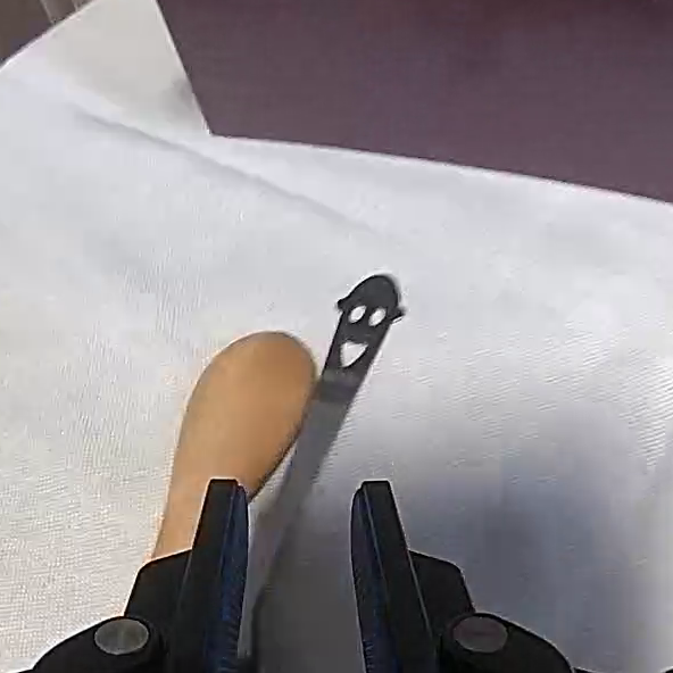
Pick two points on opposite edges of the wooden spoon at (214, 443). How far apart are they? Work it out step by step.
Real size ≈ 2.3 cm
Opposite edges: (179, 431), (276, 466)
Apparent size = √((276 − 179)² + (466 − 431)²) = 103 px
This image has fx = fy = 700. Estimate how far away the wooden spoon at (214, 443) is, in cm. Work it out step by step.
Distance from the camera = focal length × real size ÷ apparent size = 700 × 2.3 ÷ 103 = 15.6 cm
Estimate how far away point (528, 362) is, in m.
0.162
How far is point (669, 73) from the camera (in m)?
0.150
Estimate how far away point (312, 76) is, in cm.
20.3
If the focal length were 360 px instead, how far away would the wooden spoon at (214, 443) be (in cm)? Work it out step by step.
Distance from the camera = focal length × real size ÷ apparent size = 360 × 2.3 ÷ 103 = 8.0 cm
